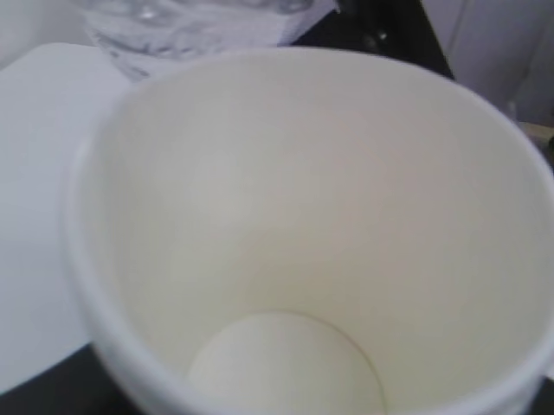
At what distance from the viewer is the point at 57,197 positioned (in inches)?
14.99

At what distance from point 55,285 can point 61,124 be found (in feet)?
0.736

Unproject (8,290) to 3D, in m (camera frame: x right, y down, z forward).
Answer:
(-0.190, 0.069, 0.304)

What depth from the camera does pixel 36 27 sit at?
618 mm

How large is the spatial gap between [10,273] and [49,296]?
3.9 cm

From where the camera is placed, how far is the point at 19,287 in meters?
0.307

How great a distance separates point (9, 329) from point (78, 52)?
0.453m

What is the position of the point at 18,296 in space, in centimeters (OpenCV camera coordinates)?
(-18.1, 7.3, 30.1)

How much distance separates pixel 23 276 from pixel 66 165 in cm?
13.5

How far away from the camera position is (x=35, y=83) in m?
0.532

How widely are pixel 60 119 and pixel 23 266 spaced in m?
0.211

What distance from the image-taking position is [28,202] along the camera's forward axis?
37.2cm

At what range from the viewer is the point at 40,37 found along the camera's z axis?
62.8 cm

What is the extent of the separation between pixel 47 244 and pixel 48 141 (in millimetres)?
148

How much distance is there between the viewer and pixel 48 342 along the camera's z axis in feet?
0.912

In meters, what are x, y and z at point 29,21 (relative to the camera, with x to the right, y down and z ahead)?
(-0.347, -0.242, 0.603)

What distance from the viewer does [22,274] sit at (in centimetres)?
31.5

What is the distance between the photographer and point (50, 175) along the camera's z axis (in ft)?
1.318
